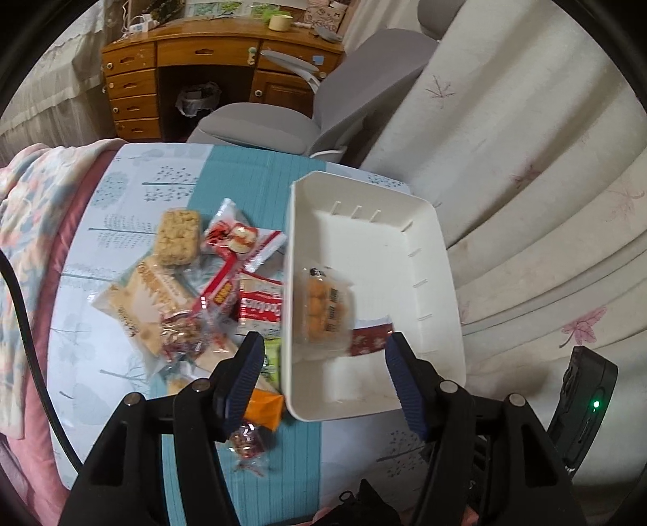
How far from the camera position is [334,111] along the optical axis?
0.554 m

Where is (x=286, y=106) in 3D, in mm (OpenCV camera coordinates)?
(-178, -824, 1013)

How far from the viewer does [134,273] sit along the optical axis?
269mm

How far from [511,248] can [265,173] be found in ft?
1.397

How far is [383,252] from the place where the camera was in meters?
0.439

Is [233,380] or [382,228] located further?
[382,228]

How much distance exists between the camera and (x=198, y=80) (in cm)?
107.5

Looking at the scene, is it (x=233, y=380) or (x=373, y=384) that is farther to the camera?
(x=373, y=384)

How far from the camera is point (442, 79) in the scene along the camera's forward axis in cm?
29.7

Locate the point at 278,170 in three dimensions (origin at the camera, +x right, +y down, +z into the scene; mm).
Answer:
(-83, -199, 441)

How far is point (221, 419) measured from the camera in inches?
2.55

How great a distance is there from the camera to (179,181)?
1.208 feet

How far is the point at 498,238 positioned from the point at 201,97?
168.2 centimetres

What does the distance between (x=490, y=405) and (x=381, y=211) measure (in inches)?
15.76

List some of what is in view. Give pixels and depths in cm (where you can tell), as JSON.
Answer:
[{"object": "wooden desk", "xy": [210, 61]}, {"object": "table", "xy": [243, 186], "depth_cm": 40.3}, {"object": "white bin", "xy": [441, 259], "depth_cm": 37.2}]

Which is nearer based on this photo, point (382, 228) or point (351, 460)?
point (351, 460)

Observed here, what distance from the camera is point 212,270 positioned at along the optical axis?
13.16 inches

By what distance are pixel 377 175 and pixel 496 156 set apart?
282 millimetres
